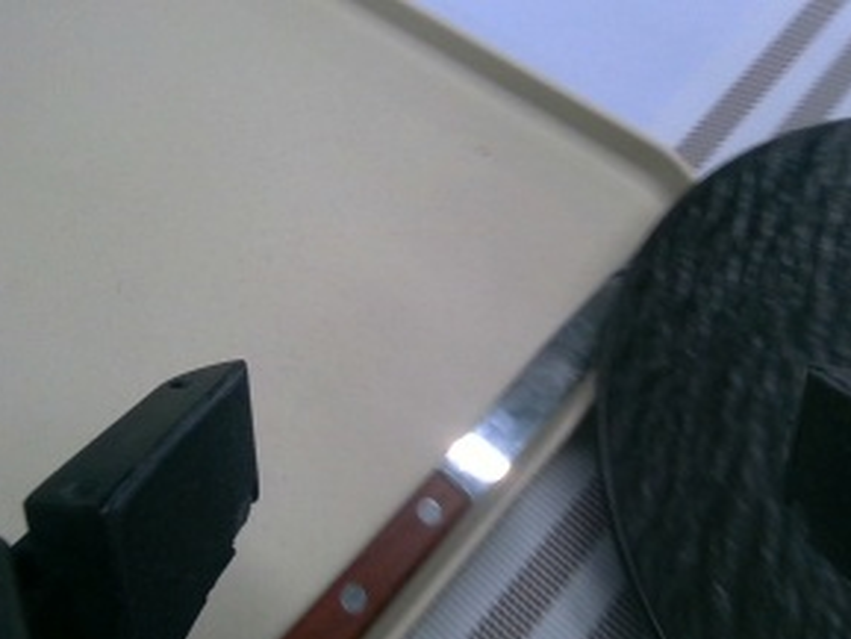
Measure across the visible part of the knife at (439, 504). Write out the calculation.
Physical size ≈ 1.3 cm
Endpoints: (419, 486), (456, 519)
Size in pixels = √((456 − 419)² + (519 − 486)²) = 50 px
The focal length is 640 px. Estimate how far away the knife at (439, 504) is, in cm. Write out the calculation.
Distance from the camera = focal length × physical size ÷ size in pixels = 640 × 1.3 ÷ 50 = 16.6 cm
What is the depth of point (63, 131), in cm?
22.4
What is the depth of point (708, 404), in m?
0.165
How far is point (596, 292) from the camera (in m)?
0.197
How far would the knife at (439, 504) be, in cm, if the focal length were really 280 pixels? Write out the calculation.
Distance from the camera = focal length × physical size ÷ size in pixels = 280 × 1.3 ÷ 50 = 7.3 cm
